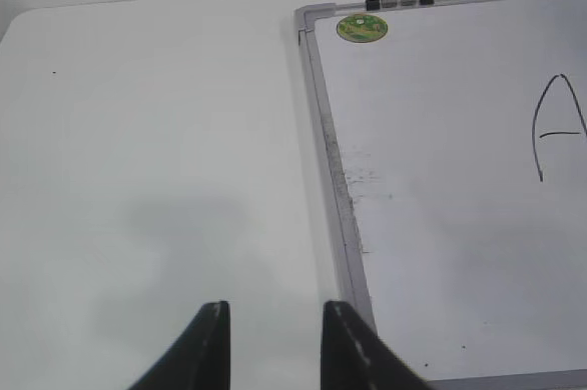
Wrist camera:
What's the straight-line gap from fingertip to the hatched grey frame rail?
About 25.2 cm from the hatched grey frame rail.
